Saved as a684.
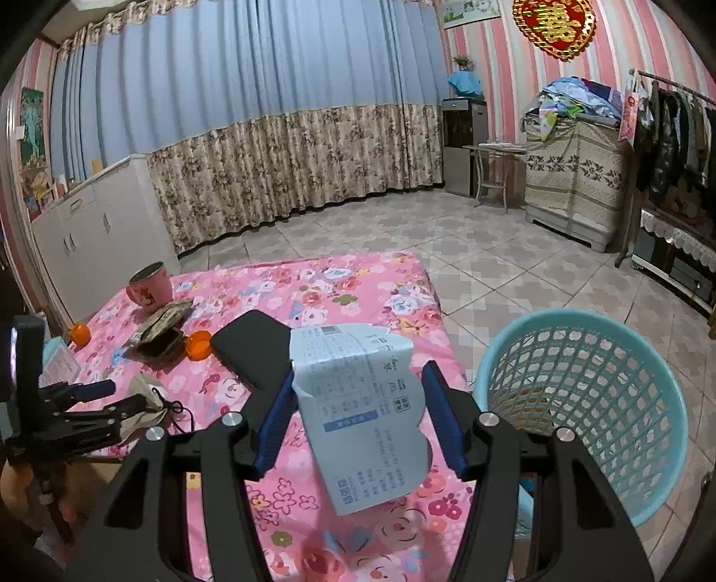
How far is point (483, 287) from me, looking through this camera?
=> The z-distance from the camera to point (483, 287) is 1188mm.
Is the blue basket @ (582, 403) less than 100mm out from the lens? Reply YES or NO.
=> NO
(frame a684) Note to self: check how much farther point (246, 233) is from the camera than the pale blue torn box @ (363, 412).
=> Relative to the pale blue torn box @ (363, 412), point (246, 233) is further back by 2132mm.
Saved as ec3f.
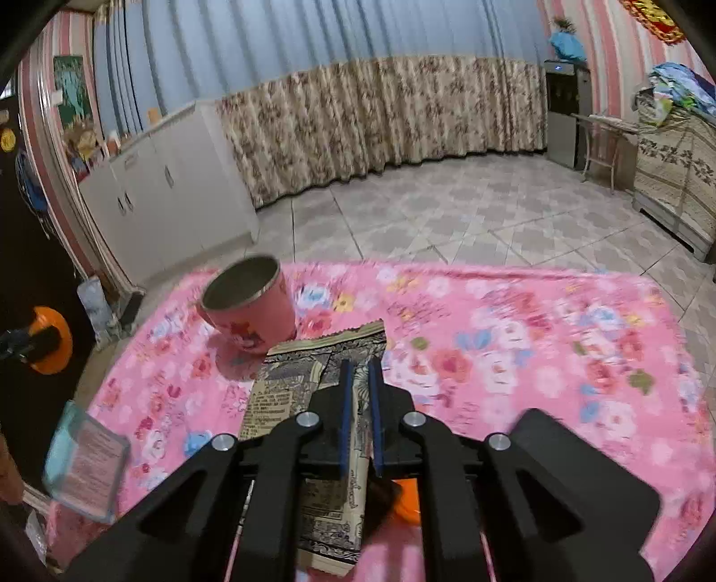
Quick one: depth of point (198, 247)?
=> Relative to the camera, point (198, 247) sits at a depth of 1445mm.
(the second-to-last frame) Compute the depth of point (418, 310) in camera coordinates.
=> The picture puts point (418, 310) at a depth of 324mm.
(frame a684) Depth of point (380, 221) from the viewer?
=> Point (380, 221) appears at a camera distance of 2043mm.
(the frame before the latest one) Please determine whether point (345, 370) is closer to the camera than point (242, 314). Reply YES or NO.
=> YES
